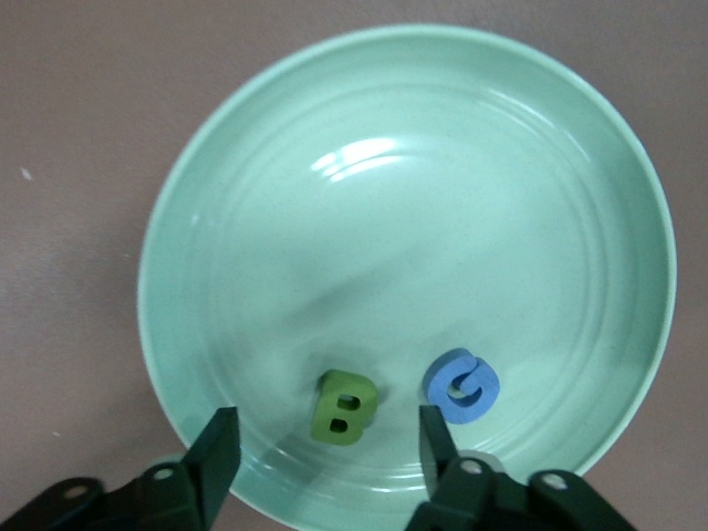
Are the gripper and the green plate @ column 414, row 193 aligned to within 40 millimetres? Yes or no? no
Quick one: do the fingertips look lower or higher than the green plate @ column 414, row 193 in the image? lower
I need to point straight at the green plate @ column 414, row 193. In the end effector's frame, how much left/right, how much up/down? right 3.3 centimetres / up 8.8 centimetres
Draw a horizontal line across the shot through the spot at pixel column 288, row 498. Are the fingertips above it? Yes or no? yes
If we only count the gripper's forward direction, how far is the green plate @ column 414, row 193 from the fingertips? 1.3 centimetres
